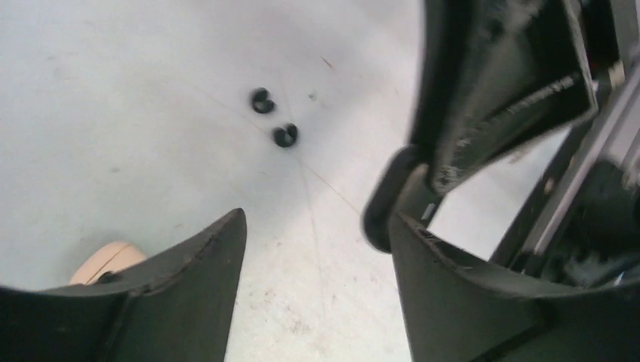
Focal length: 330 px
Can you estimate how far the point at (449, 300) is from the point at (48, 87)? (in m) Tell me briefly.
Answer:
The point at (48, 87) and the point at (449, 300) sit about 0.382 m from each other.
Need depth of the point at (219, 53) from the camera. (in m) Tell me briefly.
Answer:
Relative to the camera, the point at (219, 53) sits at a depth of 0.346 m.
Give me the range from the camera to the point at (435, 331). (in m) Tell me briefly.
Answer:
From the lens, the point at (435, 331) is about 0.094 m away.
Compute the depth of the point at (347, 334) in camera coordinates. (in m) Tell me briefly.
Answer:
Looking through the camera, the point at (347, 334) is about 0.282 m away.
Verify: the point at (449, 300) has smaller depth from the camera than the point at (48, 87). Reply YES or NO.
Answer:
YES
At what distance from the camera does the point at (294, 75) appear? (in m) Tell me briefly.
Answer:
The distance from the camera to the point at (294, 75) is 0.355 m.
